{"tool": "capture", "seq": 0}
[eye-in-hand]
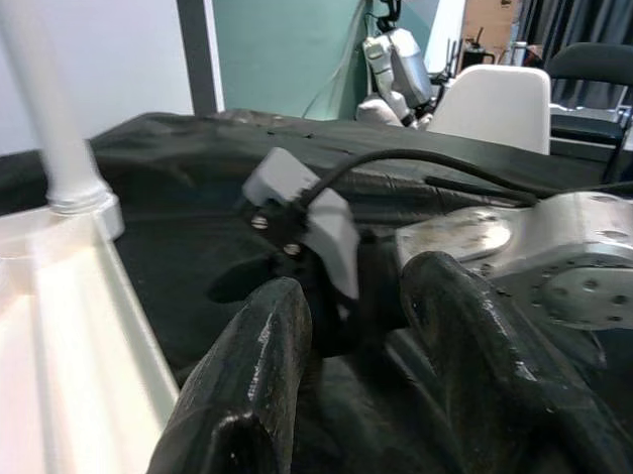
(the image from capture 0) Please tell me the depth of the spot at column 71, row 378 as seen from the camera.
225mm
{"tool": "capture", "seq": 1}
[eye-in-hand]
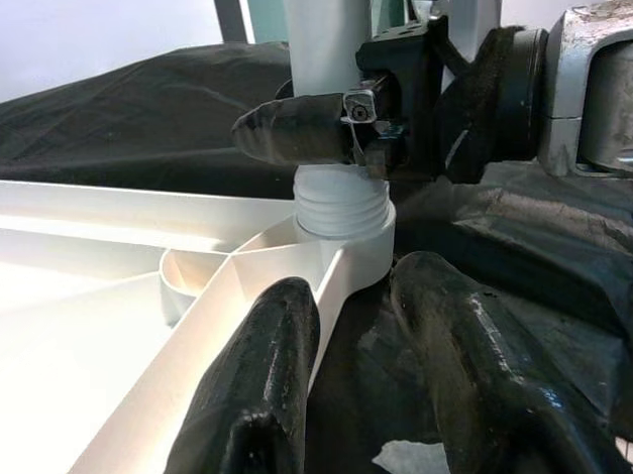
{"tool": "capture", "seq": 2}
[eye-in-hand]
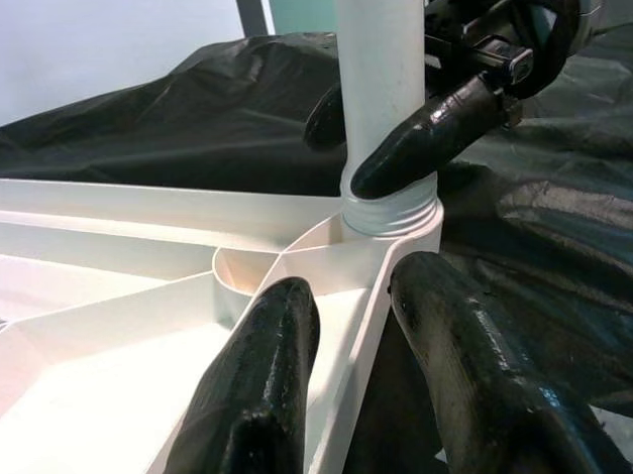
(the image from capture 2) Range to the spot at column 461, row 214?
236mm
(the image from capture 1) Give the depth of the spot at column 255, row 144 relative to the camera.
178mm
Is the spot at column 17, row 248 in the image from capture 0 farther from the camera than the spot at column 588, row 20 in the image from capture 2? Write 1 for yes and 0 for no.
1
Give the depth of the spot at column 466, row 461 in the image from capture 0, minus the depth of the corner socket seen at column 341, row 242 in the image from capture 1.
-117mm
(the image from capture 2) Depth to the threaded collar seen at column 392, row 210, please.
179mm
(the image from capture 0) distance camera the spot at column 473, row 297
74mm
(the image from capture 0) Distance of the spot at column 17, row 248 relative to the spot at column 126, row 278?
96mm
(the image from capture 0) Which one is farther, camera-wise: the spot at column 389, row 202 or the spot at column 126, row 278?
the spot at column 389, row 202
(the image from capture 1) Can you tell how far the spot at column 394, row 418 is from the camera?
152mm
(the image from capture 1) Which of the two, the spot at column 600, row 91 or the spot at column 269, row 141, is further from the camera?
the spot at column 269, row 141
